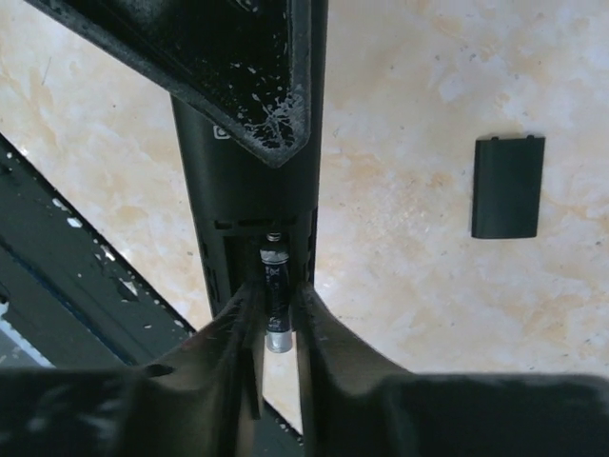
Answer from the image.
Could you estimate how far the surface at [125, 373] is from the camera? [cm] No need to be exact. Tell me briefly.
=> The distance from the camera to the surface at [125, 373] is 3 cm.
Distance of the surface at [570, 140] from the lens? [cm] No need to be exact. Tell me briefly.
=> The distance from the camera to the surface at [570, 140] is 25 cm.
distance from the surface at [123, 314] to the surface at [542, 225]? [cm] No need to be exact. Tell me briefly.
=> Taking depth into account, the surface at [123, 314] and the surface at [542, 225] are 31 cm apart.
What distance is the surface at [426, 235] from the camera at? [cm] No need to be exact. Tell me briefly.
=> The distance from the camera to the surface at [426, 235] is 28 cm.
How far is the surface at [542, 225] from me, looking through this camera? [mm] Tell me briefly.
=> From the lens, the surface at [542, 225] is about 268 mm away.
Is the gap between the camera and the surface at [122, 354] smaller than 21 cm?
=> No.
